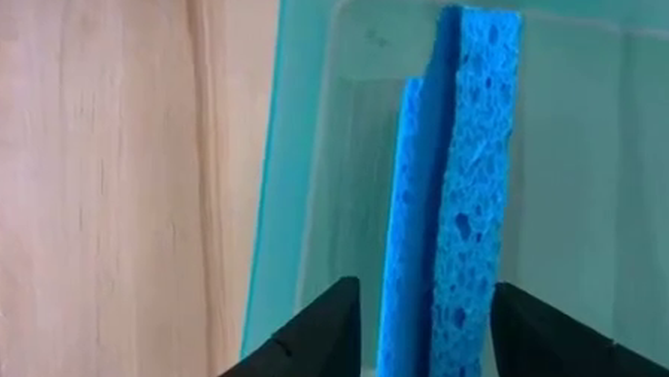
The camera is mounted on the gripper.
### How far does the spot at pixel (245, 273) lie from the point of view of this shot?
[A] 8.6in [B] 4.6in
A

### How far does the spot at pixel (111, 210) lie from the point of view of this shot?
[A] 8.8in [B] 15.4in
A

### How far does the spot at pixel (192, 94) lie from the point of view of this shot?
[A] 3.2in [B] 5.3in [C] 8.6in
C

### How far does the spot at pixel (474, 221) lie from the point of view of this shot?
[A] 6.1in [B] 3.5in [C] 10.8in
B

